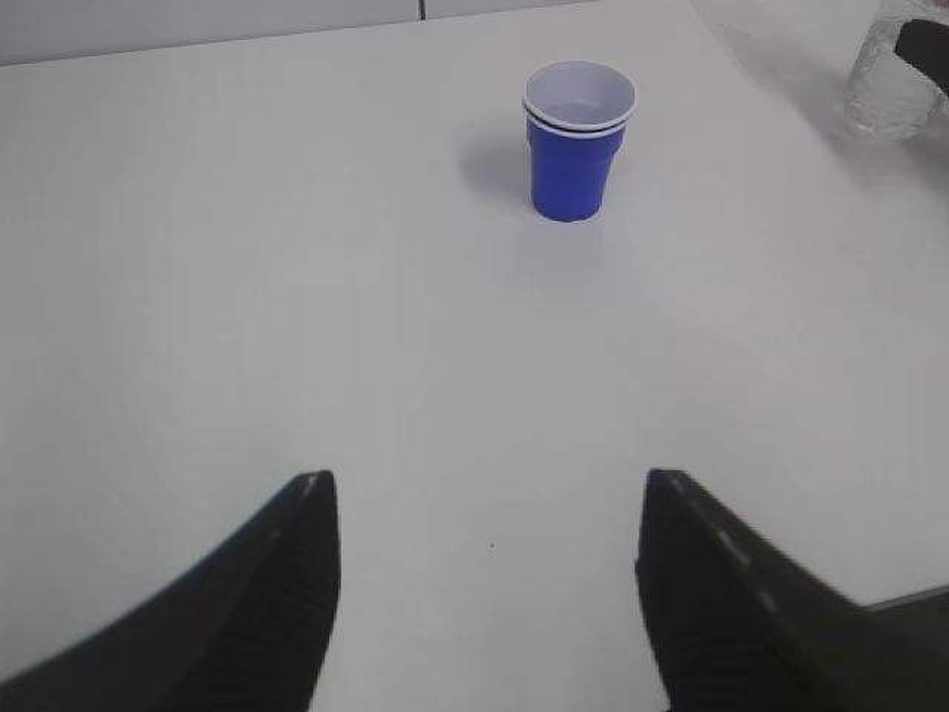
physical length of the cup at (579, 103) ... 10.1cm
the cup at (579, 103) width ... 5.7cm
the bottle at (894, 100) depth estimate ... 52.4cm
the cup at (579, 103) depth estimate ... 48.7cm
